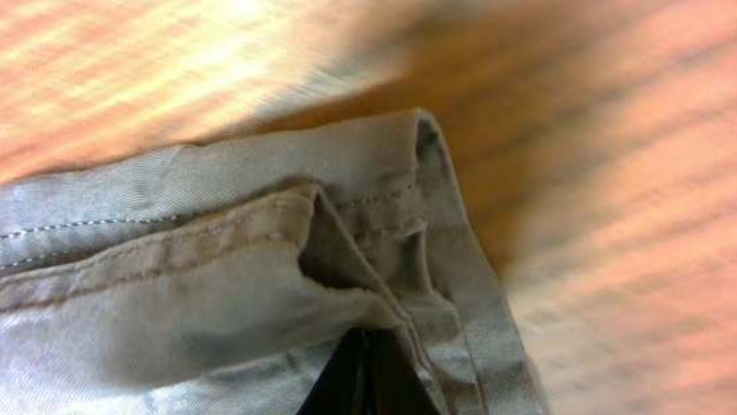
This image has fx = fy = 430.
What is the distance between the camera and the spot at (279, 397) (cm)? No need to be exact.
10 cm
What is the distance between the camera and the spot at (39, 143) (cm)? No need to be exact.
9 cm
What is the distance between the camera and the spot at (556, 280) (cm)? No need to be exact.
9 cm
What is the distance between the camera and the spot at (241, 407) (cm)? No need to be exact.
10 cm
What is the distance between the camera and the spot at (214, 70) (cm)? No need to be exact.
9 cm
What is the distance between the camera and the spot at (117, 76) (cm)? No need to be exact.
9 cm
